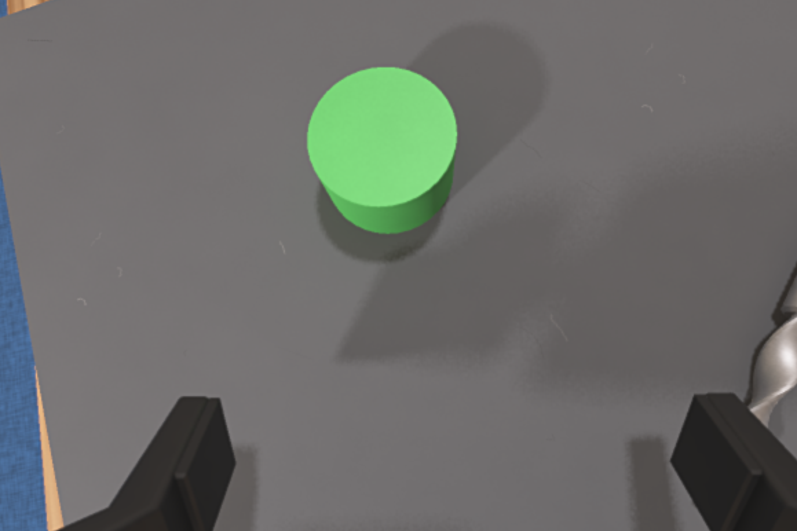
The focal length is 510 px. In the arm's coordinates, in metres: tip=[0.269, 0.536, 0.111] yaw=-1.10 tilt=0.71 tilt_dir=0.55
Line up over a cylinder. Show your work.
Cylinder: at (384, 149)
Spot straight below the gripper: (450, 419)
Gap right in the image ≈ -0.015 m
Gap up in the image ≈ 0.064 m
Image right, in the arm's axes = (cos(yaw), sin(yaw)) = (cos(-1.10), sin(-1.10)) = (0.454, -0.891)
Image up, in the arm's axes = (-sin(yaw), cos(yaw)) = (0.891, 0.454)
Move = gap right × image right + gap up × image up = -0.015 × (0.454, -0.891) + 0.064 × (0.891, 0.454) = (0.050, 0.042) m
Goal = tip + move = (0.269, 0.536) + (0.050, 0.042) = (0.319, 0.578) m
Distance to move = √(0.050² + 0.042²) = 0.065 m
Lined up already (within 0.02 m)? 0.065 ≥ 0.02, so no
